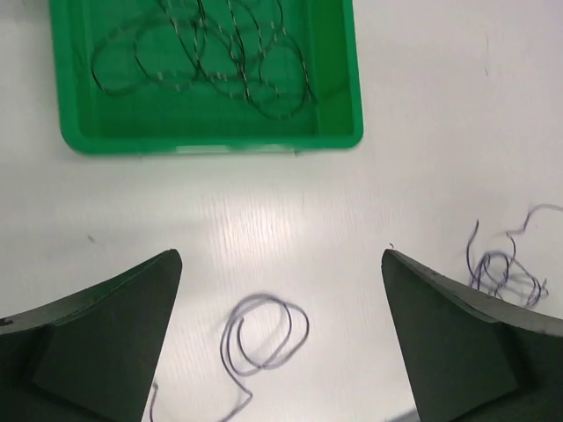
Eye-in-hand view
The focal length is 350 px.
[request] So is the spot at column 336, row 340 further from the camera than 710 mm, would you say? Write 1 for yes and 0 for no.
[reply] 0
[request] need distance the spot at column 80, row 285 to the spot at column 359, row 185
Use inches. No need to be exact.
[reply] 12 in
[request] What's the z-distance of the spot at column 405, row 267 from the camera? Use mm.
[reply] 123 mm
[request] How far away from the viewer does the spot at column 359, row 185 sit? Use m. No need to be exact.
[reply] 0.40 m
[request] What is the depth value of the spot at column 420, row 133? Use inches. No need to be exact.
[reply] 17 in
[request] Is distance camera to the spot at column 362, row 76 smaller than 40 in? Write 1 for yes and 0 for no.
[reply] 1
